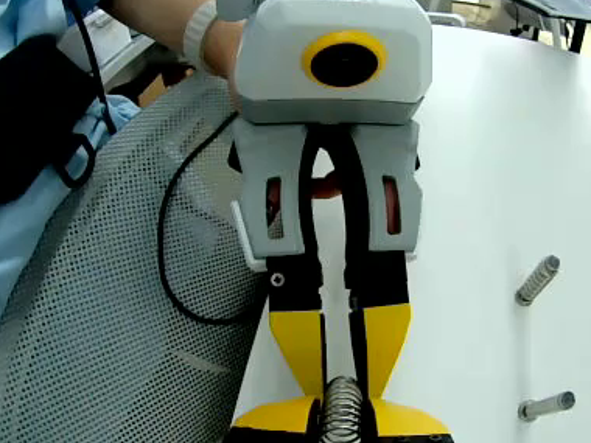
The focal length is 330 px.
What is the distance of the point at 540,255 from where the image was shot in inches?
9.13

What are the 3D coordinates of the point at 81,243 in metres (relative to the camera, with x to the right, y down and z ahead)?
(-0.152, 0.012, 0.198)

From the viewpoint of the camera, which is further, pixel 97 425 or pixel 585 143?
pixel 585 143

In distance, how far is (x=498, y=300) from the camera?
22.0cm

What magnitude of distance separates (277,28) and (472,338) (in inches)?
9.15

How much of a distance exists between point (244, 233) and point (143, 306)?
14.0 cm

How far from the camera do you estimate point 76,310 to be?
0.19 m

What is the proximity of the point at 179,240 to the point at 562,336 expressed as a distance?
319mm

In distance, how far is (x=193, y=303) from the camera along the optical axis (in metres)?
0.25

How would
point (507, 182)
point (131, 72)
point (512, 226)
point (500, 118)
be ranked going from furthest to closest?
point (131, 72) > point (500, 118) > point (507, 182) > point (512, 226)

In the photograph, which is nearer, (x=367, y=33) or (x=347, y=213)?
(x=367, y=33)

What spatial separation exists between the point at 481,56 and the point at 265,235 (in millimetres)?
552

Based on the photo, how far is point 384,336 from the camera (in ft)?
0.41

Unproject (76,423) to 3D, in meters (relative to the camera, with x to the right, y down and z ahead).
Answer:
(-0.155, 0.131, 0.157)

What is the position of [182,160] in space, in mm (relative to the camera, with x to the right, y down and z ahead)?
(-96, -51, 265)

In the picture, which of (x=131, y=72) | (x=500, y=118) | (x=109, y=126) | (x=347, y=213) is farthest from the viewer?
(x=131, y=72)

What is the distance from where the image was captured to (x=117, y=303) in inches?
8.26

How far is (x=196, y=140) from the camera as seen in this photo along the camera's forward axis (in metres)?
0.27

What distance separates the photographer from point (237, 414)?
0.21 metres

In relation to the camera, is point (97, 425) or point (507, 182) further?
point (507, 182)

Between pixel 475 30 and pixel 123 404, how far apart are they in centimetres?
81.7

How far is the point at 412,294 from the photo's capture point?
241mm

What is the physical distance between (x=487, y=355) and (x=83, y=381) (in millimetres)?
293
